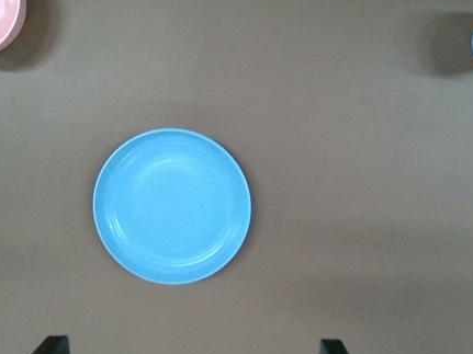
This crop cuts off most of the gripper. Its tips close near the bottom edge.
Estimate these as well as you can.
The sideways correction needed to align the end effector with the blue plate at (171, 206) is 2.2 inches left.
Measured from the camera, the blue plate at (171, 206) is 21.7 inches away.
